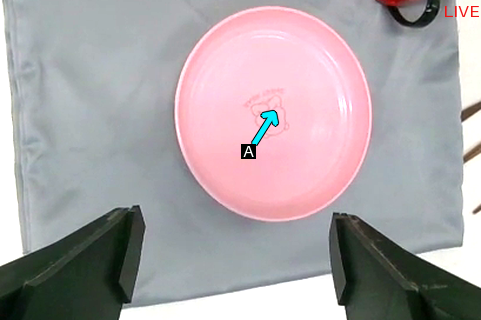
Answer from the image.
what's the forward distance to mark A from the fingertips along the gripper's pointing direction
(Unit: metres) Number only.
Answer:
0.247
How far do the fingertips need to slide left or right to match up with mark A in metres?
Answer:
right by 0.025
